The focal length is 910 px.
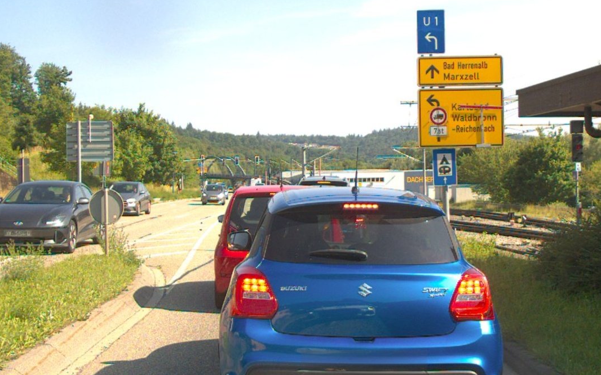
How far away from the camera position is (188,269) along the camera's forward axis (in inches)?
626

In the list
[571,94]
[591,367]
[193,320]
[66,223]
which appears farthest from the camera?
[66,223]

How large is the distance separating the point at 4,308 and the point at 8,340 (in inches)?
63.3

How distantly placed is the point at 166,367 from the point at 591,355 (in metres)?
3.46

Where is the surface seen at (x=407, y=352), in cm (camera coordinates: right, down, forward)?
(61, 90, 520)

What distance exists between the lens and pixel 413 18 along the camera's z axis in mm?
19138

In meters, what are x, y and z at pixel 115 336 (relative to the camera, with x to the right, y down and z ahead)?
(-1.85, 1.42, 9.08)

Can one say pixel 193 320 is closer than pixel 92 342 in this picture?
No

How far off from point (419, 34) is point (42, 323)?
12.7 m

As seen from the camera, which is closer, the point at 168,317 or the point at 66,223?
the point at 168,317

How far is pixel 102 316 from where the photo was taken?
31.6 feet

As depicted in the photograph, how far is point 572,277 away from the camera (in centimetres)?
1122

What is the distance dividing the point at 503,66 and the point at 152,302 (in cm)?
1061

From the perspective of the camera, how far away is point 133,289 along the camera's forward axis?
11680 mm

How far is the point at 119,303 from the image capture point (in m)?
10.5

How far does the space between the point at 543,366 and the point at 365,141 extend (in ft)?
41.3

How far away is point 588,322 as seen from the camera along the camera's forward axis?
8.60m

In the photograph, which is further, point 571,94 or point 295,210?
point 571,94

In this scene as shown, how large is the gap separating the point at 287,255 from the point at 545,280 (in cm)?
645

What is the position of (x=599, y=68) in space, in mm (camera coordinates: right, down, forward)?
(3889, -1485, 11934)

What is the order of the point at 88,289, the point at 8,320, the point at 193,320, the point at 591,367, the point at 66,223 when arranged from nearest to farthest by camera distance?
the point at 591,367
the point at 8,320
the point at 193,320
the point at 88,289
the point at 66,223

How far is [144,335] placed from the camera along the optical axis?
30.2 feet

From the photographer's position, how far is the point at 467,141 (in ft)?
63.3
